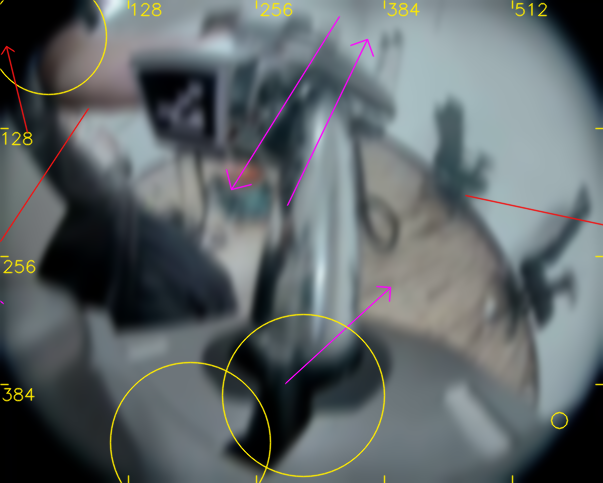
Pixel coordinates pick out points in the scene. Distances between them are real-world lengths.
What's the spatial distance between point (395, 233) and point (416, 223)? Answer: 0.309 m
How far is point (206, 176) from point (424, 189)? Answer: 2.794 m
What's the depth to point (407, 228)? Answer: 1.047 m
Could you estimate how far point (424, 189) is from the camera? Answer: 1.334 m
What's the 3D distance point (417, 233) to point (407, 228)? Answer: 0.104 m
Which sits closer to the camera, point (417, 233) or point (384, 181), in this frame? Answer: point (417, 233)
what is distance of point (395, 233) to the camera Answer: 1.014 m
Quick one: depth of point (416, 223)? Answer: 1.067 m
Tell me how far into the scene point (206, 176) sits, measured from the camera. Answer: 1.677 m
